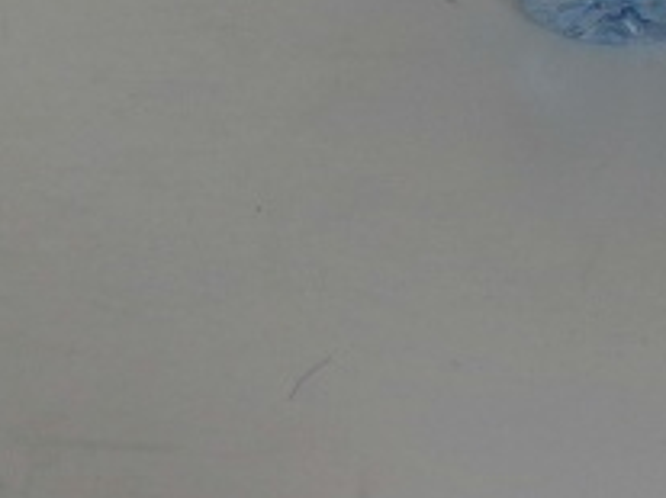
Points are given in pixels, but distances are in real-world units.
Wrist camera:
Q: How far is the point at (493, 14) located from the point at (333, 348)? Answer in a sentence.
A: That's roughly 0.142 m.
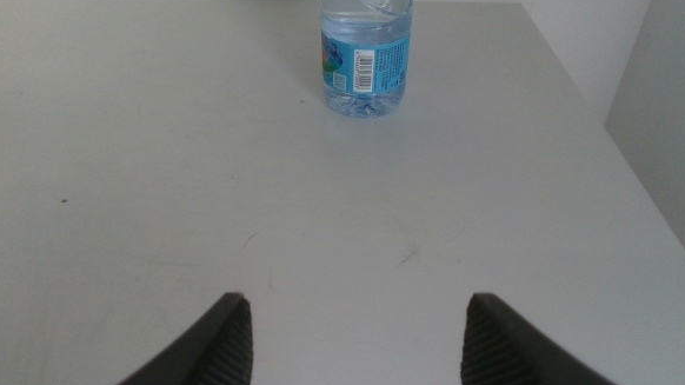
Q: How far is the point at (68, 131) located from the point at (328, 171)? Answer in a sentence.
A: That's roughly 0.195 m.
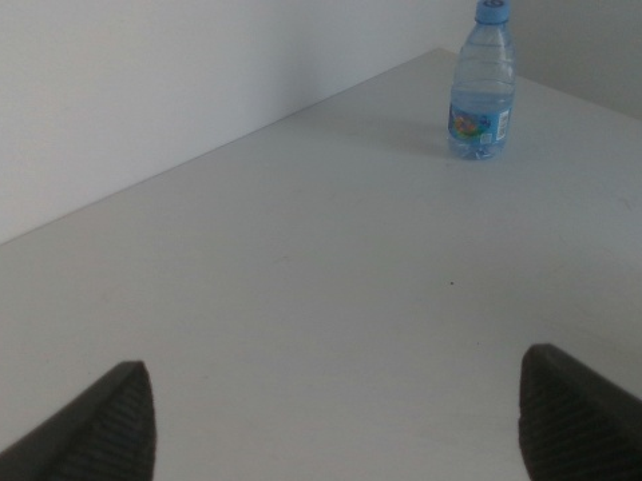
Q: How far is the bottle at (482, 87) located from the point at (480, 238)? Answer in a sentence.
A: That's roughly 0.163 m.
